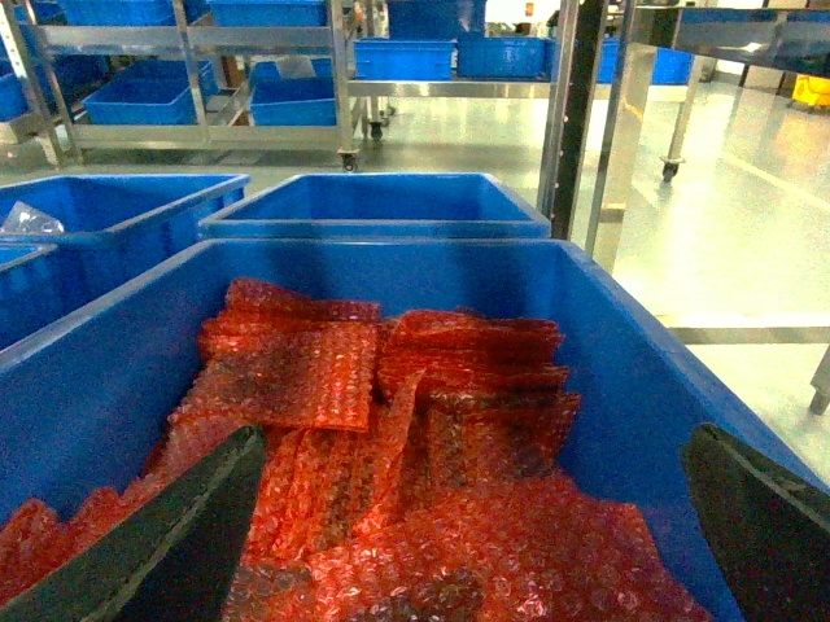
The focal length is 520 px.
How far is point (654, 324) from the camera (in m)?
0.31
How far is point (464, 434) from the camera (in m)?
0.37
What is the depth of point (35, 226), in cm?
72.4
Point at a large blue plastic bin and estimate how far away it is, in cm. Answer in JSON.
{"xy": [445, 191], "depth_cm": 93.1}
